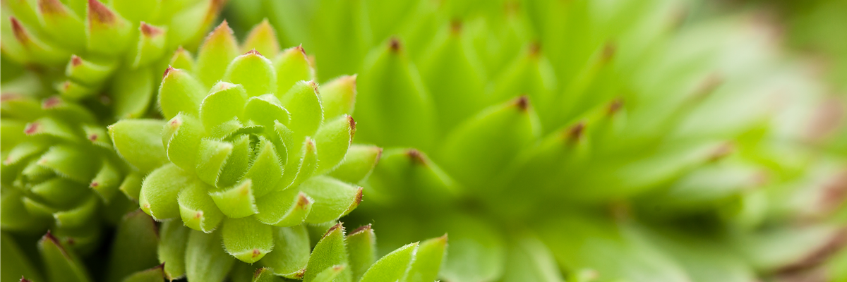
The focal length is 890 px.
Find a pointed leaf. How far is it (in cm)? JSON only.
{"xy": [394, 101], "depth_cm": 10.7}
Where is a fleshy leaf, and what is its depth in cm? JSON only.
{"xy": [487, 131], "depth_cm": 10.5}
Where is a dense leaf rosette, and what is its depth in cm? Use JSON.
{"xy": [246, 151], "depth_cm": 7.9}
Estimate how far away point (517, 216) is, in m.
0.117
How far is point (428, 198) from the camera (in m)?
0.108
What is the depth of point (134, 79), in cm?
9.2
